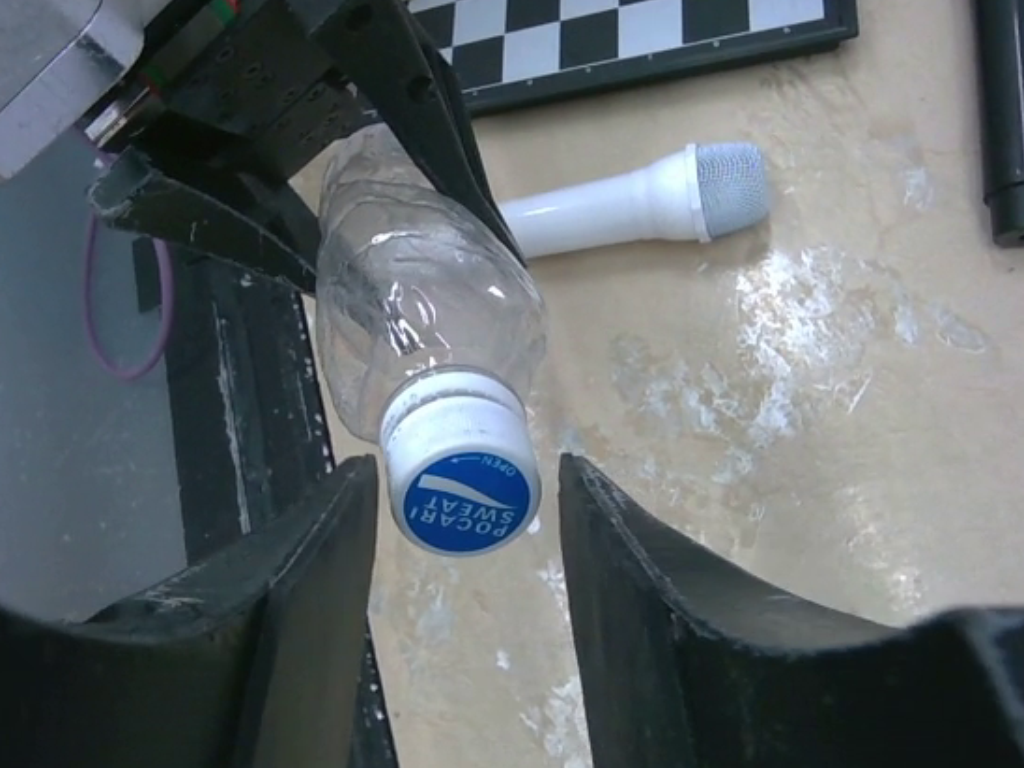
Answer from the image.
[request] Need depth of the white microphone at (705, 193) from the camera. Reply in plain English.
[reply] The range from the camera to the white microphone at (705, 193) is 13.8 in.
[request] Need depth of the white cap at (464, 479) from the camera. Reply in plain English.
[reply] The range from the camera to the white cap at (464, 479) is 5.3 in.
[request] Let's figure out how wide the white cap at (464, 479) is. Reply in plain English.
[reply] The breadth of the white cap at (464, 479) is about 1.1 in.
